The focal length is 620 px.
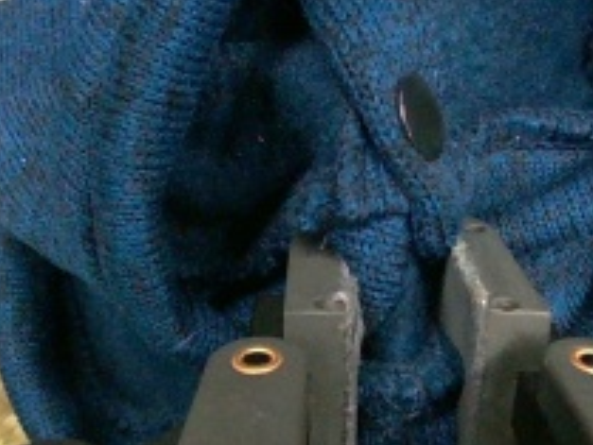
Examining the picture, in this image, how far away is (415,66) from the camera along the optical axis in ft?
0.286

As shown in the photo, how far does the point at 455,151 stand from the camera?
94 millimetres

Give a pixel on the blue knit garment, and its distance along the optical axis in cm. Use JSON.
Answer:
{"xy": [526, 55], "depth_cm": 9.5}

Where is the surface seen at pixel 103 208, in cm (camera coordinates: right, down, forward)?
(-2.6, -0.2, 8.6)

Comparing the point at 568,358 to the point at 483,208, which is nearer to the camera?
the point at 568,358

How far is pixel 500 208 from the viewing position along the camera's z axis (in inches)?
3.98

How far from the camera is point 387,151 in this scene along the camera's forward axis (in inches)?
3.39

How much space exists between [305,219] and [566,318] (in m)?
0.057

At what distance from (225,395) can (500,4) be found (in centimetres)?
6.8

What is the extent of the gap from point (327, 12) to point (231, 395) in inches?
2.02

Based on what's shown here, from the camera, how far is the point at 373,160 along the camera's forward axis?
0.290 feet

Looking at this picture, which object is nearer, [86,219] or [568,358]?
[568,358]

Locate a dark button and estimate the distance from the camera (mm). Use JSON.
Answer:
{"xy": [421, 114], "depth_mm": 87}

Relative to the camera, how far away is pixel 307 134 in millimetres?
93

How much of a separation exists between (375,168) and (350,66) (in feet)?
0.049

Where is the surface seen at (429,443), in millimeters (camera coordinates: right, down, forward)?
(20, 33, 90)

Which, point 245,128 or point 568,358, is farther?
point 245,128

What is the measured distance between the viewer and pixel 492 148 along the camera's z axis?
9.7 centimetres

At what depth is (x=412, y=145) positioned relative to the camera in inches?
3.42
